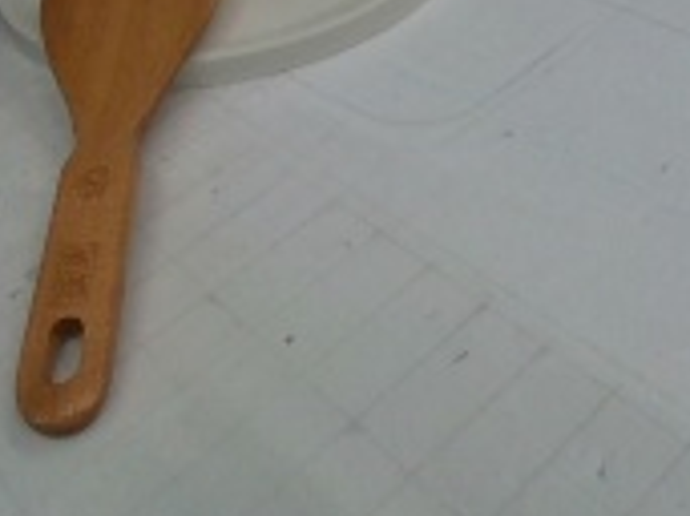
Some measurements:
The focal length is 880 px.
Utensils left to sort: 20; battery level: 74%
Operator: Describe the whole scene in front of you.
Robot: A wooden spatula lies on the left with its handle pointing toward the bottom of the view. Its wide end rests over the edge of a round white object at the top. The surface below is pale, with faint lines and a few small dark marks.
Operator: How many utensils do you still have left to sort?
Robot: 20 utensils.
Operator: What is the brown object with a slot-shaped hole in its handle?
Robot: A wooden spatula.
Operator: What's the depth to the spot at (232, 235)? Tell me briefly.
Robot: 26.0 centimetres or so.
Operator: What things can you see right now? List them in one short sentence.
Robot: I can see a wooden spatula, part of a round white plate or lid, and a white surface with faint lines.
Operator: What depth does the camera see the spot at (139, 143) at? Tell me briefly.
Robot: Approximately 27.5 centimetres.
